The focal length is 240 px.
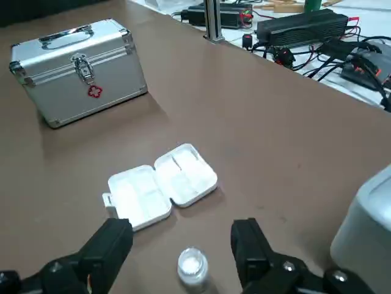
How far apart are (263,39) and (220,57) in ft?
0.491

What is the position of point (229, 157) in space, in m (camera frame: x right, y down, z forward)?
(0.056, 0.014, 0.418)

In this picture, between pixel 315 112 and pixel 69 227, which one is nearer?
pixel 69 227

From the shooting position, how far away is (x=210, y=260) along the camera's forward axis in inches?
11.65

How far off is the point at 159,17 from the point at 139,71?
2.355 feet

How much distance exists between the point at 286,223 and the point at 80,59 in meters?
0.492

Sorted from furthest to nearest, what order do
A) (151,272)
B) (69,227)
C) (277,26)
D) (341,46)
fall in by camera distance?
(277,26), (341,46), (69,227), (151,272)

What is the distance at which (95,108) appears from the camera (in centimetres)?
56.8

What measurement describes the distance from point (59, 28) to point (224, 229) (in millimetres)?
1412

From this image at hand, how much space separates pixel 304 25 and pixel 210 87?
355 mm

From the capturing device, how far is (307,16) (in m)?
0.733

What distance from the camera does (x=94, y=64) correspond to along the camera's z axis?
51.0 centimetres

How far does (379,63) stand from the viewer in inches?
19.64

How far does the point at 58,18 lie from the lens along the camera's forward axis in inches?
54.95

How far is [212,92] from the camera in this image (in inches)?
22.81

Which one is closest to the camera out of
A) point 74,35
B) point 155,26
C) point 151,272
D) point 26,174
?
point 151,272

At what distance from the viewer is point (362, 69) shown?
1.582 ft

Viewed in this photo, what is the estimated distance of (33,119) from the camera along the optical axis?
600 mm

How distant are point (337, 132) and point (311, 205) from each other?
0.574ft

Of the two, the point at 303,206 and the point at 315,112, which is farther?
the point at 315,112

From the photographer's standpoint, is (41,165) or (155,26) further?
(155,26)

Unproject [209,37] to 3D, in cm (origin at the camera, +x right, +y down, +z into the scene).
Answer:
(4.1, -39.2, 82.1)

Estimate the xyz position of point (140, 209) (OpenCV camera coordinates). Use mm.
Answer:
(-82, 88, 344)
